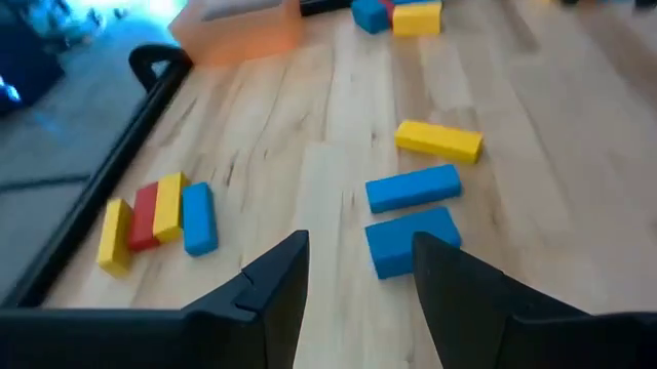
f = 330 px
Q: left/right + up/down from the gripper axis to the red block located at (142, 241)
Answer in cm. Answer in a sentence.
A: Move the gripper 18.6 centimeters to the left and 9.6 centimeters down.
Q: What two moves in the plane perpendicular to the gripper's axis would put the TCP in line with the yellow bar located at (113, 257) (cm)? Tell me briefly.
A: Move 20.1 centimeters to the left and 10.0 centimeters down.
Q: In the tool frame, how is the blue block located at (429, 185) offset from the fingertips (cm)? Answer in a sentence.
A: It's 6.9 centimeters to the right, 3.5 centimeters down and 15.9 centimeters forward in the gripper's frame.
